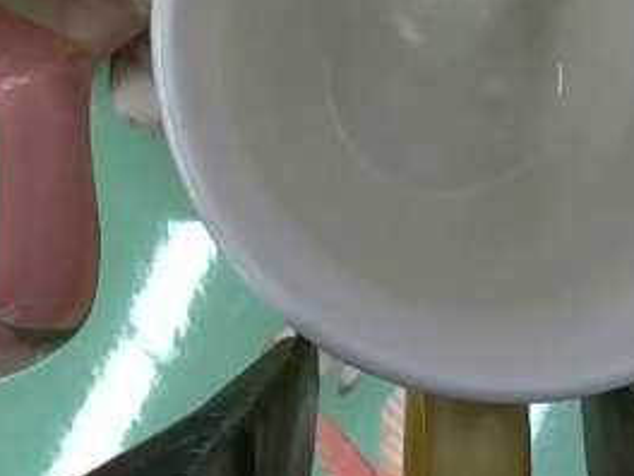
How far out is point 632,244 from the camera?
0.12 meters

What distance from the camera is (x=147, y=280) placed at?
210 millimetres

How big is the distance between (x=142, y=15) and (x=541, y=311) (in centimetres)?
10.3

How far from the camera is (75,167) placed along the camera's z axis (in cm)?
15.4

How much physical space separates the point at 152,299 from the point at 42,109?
0.212 ft

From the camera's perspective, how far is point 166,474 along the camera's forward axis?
0.09 meters

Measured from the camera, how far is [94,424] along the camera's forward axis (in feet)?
0.70

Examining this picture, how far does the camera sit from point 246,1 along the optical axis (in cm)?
11.5

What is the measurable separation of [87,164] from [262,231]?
59mm

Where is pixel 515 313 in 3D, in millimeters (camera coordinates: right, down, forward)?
(25, 10, 117)

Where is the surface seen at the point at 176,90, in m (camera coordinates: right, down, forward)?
(-0.014, -0.015, 0.101)

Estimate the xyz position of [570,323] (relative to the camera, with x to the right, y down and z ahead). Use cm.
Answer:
(3.1, 1.1, 11.3)

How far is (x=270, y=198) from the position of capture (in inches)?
4.45

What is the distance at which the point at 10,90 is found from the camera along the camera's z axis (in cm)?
15.4

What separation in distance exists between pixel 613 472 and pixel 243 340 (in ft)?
0.36

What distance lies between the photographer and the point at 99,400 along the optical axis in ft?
0.70
